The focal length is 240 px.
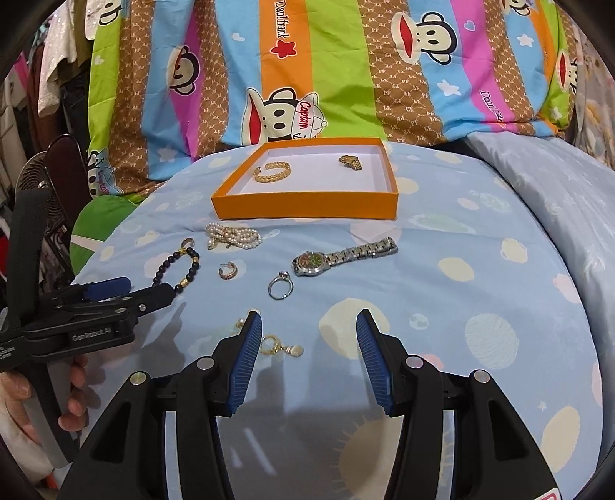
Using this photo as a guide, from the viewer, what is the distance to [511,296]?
0.146 m

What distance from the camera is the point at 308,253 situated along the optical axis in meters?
0.208

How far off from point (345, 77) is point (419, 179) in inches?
14.52

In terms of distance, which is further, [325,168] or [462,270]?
[325,168]

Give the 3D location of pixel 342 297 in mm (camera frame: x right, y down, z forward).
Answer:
(25, 29, 176)

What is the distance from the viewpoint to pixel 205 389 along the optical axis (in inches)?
2.48

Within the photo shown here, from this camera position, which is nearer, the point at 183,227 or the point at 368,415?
the point at 368,415

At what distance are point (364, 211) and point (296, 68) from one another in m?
0.499

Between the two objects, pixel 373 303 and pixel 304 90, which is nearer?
pixel 373 303

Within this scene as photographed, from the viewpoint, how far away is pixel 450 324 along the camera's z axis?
5.66 inches

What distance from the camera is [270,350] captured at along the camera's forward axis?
0.499ft

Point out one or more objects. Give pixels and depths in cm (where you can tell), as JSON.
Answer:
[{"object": "shallow tray", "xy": [305, 209], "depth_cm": 24.8}, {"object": "pearl bracelet", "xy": [232, 237]}, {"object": "silver ring", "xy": [280, 289]}, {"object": "gold bangle", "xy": [271, 172]}, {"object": "striped cartoon-monkey quilt", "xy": [327, 69], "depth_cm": 45.5}, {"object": "gold watch", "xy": [351, 162], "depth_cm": 33.7}]

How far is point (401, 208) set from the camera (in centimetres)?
25.0

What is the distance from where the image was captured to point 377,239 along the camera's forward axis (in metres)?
0.216

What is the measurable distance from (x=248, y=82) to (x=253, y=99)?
0.054 m

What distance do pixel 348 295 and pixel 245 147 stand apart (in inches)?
17.86

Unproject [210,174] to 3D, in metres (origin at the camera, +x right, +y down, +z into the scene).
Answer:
(-0.185, -0.159, 0.402)

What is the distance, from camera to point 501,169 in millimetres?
285
